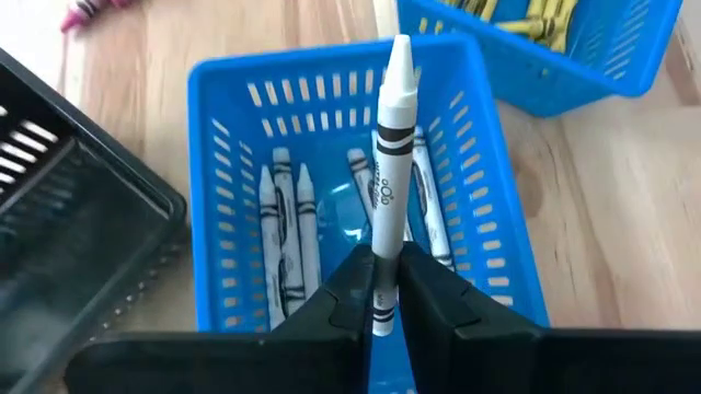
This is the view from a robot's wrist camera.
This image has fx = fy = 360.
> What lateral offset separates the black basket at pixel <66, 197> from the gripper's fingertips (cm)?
15.6 centimetres left or so.
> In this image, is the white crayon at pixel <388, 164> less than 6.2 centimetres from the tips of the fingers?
Yes
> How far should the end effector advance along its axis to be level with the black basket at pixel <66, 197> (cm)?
It's 7.1 centimetres.
